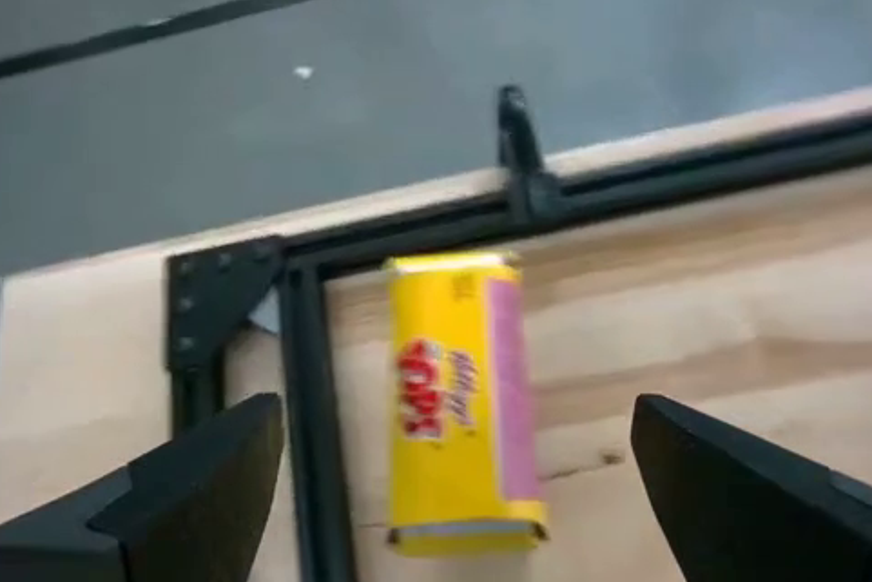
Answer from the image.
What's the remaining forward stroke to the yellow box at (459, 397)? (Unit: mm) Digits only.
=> 27
